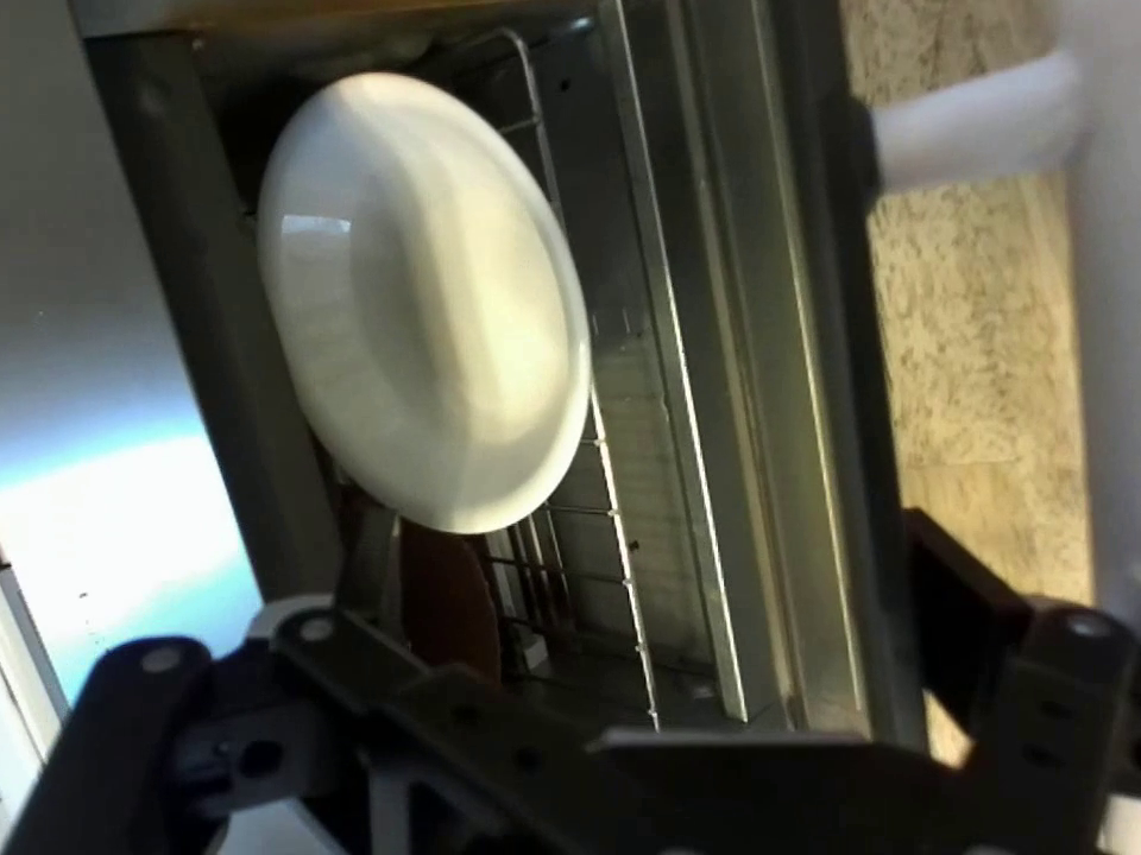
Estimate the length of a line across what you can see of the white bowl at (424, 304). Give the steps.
Physical span ~ 13.6 cm
Edge pixels: (358, 75), (496, 530)
Apparent span = sqrt((496 - 358)**2 + (530 - 75)**2) = 475 px
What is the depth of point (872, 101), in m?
0.263
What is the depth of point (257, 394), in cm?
19.6
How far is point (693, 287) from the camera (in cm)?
28.8
